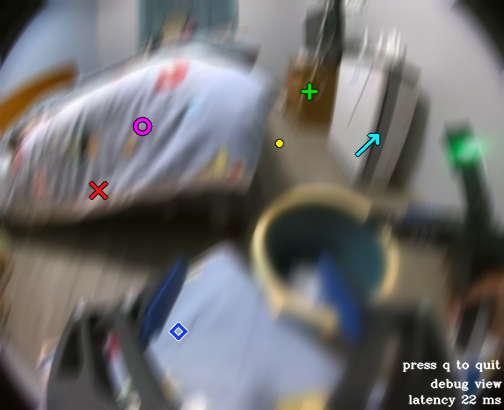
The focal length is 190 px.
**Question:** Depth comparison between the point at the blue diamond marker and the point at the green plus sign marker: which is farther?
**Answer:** point at the green plus sign marker

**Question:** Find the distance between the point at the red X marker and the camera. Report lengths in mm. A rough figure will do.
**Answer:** 398

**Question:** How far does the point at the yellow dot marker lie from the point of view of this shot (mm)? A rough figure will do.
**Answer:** 1124

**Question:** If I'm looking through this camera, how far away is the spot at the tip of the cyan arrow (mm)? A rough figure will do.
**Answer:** 642

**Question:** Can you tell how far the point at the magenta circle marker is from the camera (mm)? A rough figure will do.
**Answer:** 334

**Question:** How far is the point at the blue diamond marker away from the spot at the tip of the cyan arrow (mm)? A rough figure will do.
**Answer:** 891

